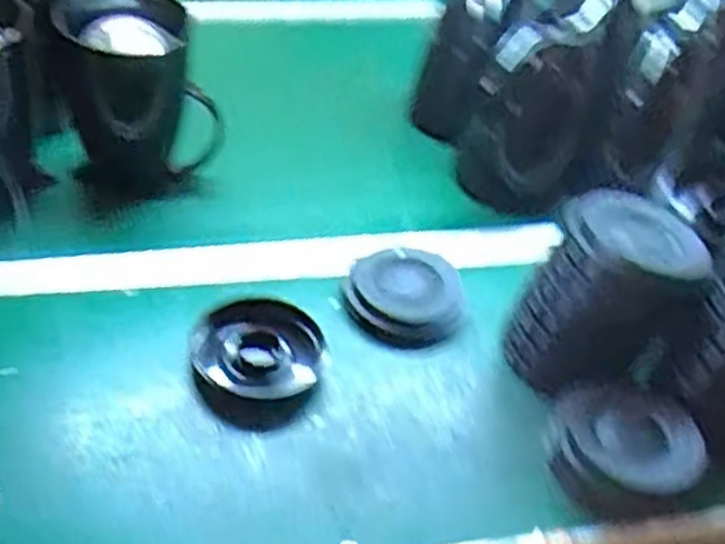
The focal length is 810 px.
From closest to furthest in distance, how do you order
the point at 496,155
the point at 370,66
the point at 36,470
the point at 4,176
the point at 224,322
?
the point at 36,470, the point at 224,322, the point at 4,176, the point at 496,155, the point at 370,66

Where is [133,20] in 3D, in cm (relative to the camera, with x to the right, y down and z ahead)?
(-23.1, -25.0, 82.3)

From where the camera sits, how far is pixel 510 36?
0.895 metres

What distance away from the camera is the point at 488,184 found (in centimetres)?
101.2

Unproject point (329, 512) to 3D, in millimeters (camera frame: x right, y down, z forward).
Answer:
(-26, 189, 625)

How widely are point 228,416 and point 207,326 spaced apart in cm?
9.2

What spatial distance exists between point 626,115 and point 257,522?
1.965ft

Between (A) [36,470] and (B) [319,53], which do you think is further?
(B) [319,53]

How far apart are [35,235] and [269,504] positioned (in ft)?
1.545

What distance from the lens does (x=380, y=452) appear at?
712 millimetres

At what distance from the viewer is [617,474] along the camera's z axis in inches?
26.30

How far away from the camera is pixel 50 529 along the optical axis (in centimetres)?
58.9

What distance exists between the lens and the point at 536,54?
89.3 cm

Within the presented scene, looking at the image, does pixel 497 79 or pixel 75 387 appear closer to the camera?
pixel 75 387

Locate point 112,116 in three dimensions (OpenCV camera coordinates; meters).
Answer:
(-0.273, -0.168, 0.881)

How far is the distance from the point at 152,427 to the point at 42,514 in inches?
4.59

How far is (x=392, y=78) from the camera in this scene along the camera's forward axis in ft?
3.784

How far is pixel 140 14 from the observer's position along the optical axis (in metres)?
0.827

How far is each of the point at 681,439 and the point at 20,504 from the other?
21.29 inches

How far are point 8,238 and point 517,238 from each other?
57.4 centimetres

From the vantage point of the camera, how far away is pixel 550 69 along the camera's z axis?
908mm

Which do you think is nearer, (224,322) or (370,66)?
(224,322)

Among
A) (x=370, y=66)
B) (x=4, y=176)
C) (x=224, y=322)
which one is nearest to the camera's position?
(x=224, y=322)
